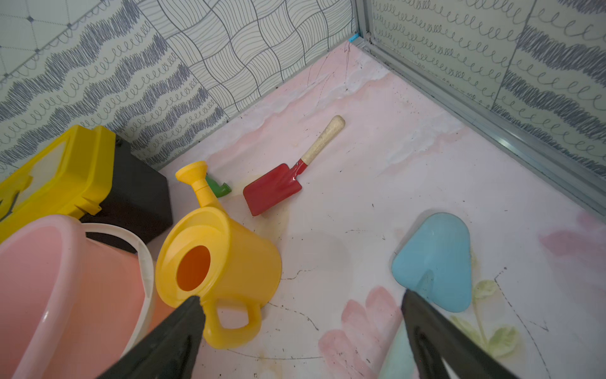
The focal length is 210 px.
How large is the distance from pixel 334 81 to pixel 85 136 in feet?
1.502

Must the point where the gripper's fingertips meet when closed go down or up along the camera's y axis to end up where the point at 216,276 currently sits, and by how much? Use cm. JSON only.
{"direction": "down", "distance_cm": 2.8}

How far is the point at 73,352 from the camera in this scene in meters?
0.163

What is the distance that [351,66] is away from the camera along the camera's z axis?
45.1 cm

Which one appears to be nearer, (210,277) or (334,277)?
(210,277)

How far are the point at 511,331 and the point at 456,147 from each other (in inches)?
7.84

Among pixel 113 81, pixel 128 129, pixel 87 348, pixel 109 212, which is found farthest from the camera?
pixel 128 129

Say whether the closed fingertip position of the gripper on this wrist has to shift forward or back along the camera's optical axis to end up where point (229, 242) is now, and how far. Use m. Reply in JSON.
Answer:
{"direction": "forward", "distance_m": 0.112}

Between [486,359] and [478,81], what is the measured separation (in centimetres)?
41.7

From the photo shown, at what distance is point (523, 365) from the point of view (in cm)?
18.3

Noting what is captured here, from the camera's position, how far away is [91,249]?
21.3 centimetres

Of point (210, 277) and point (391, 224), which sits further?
point (391, 224)

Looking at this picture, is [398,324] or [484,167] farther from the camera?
[484,167]

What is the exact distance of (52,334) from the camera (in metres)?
0.150

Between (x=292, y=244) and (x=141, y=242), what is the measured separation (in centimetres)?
19.6

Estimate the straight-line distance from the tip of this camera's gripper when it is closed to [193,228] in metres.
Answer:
0.173

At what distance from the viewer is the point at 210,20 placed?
410mm

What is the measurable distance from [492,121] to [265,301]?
0.427 m

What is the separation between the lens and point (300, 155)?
390 millimetres

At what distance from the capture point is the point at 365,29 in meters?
0.516

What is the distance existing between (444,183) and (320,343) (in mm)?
241

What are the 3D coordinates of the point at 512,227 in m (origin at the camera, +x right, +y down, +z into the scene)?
(0.230, 0.043, 0.229)

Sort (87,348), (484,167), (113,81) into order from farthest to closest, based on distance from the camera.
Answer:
(113,81) → (484,167) → (87,348)

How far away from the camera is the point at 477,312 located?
209mm

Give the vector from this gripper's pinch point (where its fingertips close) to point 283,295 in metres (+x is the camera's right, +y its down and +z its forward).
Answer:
(-0.023, 0.088, 0.190)

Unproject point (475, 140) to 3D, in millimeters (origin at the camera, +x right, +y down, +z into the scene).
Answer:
(237, -56, 286)

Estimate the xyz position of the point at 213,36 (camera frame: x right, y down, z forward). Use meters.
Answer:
(-0.175, -0.281, 0.429)
